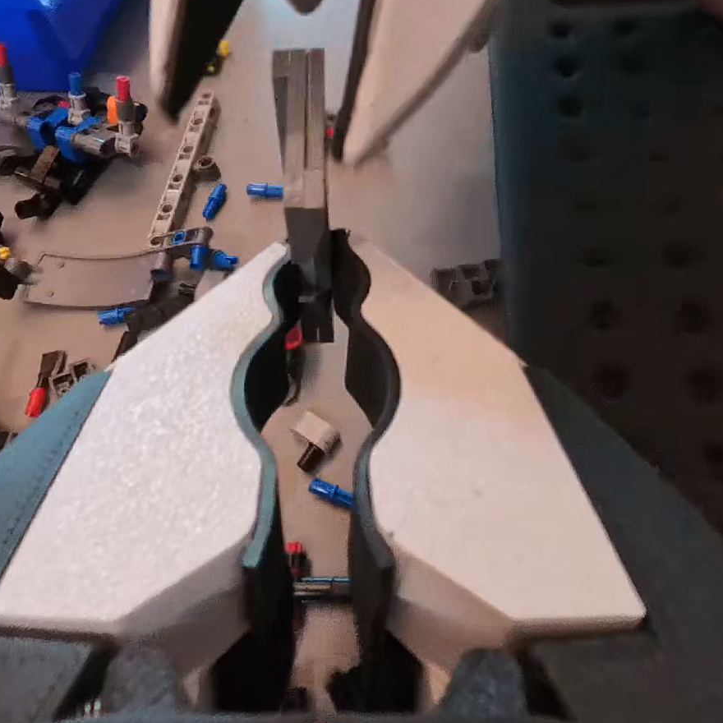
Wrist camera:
Query: Need to know the nearer one: the point at [236, 497] or the point at [635, 149].
Result: the point at [236, 497]
Query: Need to know the nearer one: the point at [683, 647] or the point at [559, 411].
Result: the point at [683, 647]
Query: Find the depth of the point at [604, 560]. Give it in centimeters.
Result: 7.2 centimetres
Query: Camera-to-point at [186, 480] range? Give it in centimeters.
Result: 7.8 centimetres
Query: What's the as-the-crow-flies distance from the point at [559, 411] to the point at [186, 480]? Give it in centimeters.
Result: 4.9 centimetres
